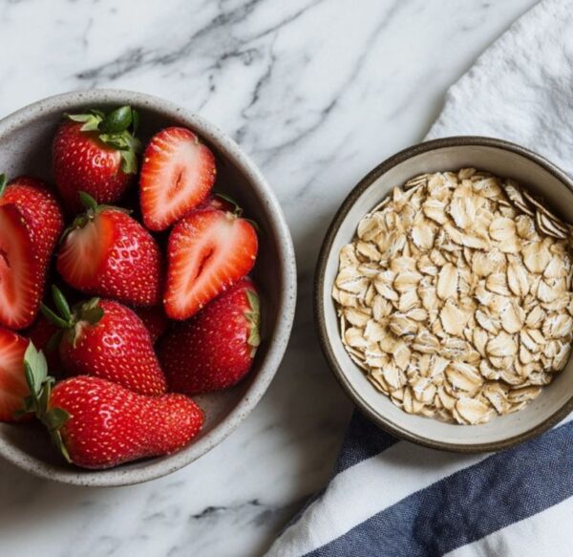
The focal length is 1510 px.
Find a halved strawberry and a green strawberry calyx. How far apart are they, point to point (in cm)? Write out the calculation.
Halved strawberry: at (206, 259), depth ≈ 47.1 cm
Green strawberry calyx: at (43, 397), depth ≈ 45.6 cm
Difference in the image plane ≈ 6.4 cm
Depth difference = 47.1 - 45.6 = 1.5 cm
Total distance = sqrt(difference in the image plane^2 + depth difference^2) = sqrt(6.4^2 + 1.5^2) = 6.6 cm
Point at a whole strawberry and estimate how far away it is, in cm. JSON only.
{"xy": [108, 417], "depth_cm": 45.3}
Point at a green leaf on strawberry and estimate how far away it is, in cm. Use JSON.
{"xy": [115, 132], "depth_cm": 46.4}
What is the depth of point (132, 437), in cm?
46.0
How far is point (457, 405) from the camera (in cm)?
50.7
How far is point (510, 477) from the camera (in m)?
0.524
